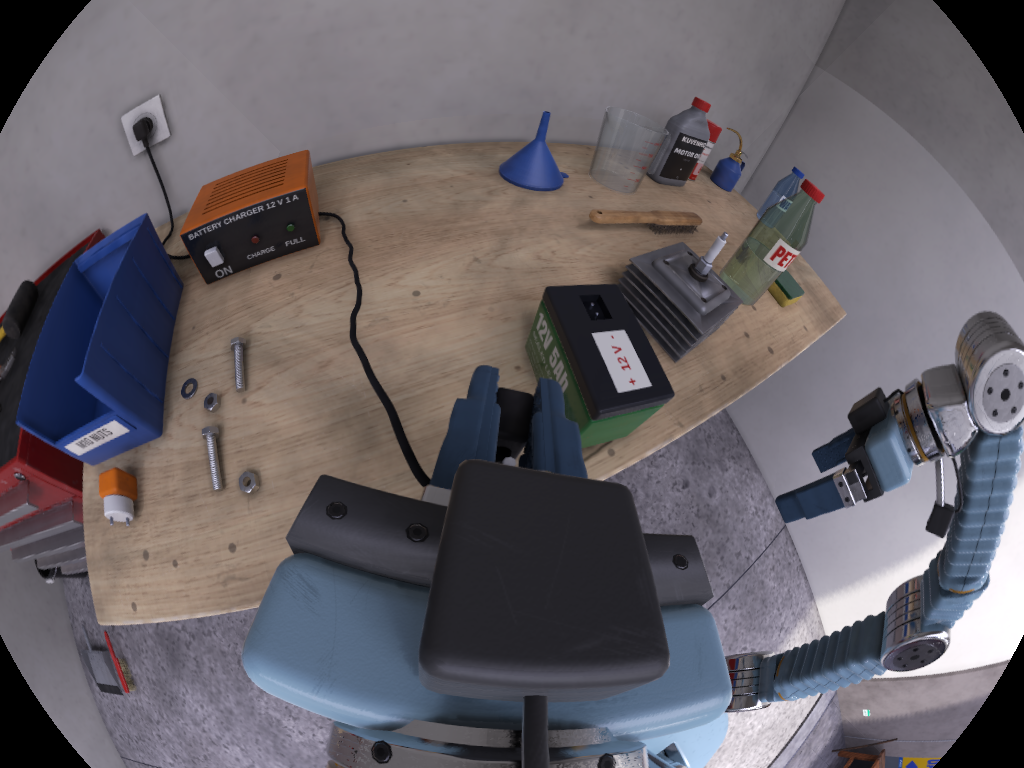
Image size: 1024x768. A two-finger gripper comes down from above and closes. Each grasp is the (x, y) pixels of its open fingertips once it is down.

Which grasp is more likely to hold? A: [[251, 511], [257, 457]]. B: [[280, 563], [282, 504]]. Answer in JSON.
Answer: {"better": "A", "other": "misses"}

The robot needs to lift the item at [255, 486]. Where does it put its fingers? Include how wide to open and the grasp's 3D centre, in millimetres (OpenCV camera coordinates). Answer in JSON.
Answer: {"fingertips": [[243, 505], [259, 463]], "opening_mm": 39, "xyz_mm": [-217, 83, 220]}

